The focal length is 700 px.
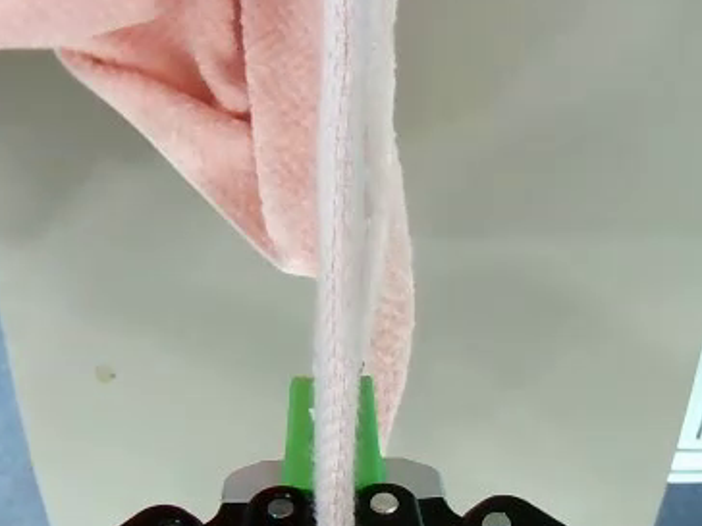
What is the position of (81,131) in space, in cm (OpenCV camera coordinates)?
(-20.7, -10.0, 50.6)

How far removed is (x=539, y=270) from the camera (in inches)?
19.81

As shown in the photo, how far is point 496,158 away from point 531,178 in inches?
1.13

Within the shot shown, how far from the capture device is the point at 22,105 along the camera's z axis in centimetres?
50.3

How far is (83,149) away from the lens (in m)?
0.51

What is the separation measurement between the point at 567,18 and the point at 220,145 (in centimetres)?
24.7

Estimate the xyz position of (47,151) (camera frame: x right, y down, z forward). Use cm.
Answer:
(-24.1, -8.7, 51.4)

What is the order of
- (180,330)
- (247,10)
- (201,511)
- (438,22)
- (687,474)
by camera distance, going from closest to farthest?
1. (247,10)
2. (438,22)
3. (180,330)
4. (201,511)
5. (687,474)

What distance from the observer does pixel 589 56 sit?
445 mm

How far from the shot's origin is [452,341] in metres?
0.53

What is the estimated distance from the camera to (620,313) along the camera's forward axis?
19.96 inches

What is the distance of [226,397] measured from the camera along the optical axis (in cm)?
57.2

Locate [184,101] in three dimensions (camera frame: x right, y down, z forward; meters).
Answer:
(-0.106, -0.103, 0.429)

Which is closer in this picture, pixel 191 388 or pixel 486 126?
pixel 486 126

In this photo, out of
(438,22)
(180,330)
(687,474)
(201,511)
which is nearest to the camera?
(438,22)

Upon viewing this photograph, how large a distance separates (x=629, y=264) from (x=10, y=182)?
19.44 inches

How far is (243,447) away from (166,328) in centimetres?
12.6

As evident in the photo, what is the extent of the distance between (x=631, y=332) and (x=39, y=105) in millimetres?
494

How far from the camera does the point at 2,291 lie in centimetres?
56.6

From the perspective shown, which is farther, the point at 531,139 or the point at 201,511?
the point at 201,511

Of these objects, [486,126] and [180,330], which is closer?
[486,126]

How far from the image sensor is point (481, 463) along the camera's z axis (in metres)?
0.57

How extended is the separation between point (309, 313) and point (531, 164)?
0.20 metres
